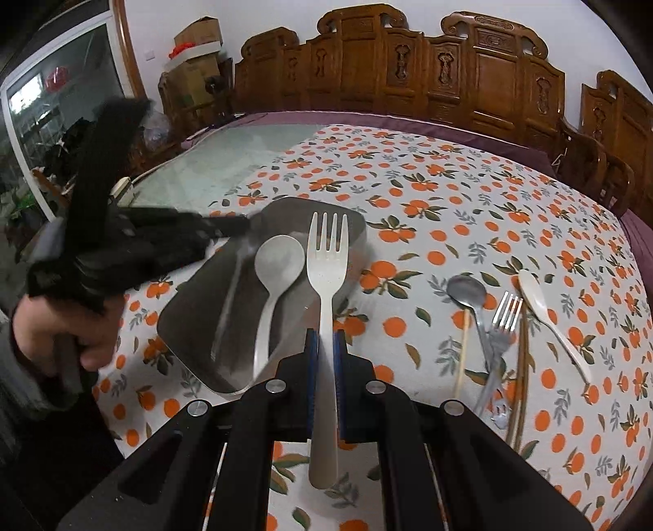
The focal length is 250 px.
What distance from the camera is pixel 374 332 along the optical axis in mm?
221

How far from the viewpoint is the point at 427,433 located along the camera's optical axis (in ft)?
0.20

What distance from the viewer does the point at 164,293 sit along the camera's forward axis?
287 millimetres

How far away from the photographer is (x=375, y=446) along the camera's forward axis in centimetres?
15.6

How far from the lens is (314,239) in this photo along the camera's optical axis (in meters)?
0.17

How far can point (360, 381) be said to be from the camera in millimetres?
84

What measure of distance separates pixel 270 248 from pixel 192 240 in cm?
13.9

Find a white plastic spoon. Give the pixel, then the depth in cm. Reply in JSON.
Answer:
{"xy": [277, 269], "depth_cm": 26.3}

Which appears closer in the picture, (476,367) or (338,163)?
(476,367)

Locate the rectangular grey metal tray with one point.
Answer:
[359, 228]

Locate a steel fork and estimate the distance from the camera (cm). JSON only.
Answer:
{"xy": [506, 314], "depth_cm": 20.6}

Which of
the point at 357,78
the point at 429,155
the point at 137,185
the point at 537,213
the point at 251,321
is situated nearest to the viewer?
the point at 251,321

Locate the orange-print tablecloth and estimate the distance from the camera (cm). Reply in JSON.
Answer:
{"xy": [408, 196], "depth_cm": 35.2}

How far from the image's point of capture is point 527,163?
0.66 m

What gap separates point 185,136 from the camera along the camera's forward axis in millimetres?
1415

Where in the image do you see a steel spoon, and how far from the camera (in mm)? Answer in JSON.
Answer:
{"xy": [467, 292], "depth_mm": 227}

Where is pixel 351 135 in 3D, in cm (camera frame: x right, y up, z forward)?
(6.6, 35.2, 55.9)

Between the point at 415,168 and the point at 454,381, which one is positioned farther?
the point at 415,168

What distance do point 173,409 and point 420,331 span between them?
248 mm

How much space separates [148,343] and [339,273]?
0.818 feet

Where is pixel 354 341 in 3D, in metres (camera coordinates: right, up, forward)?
(0.026, -0.058, 0.218)

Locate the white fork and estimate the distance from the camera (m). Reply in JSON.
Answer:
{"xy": [326, 286], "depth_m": 0.147}

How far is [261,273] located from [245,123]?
1.49 m
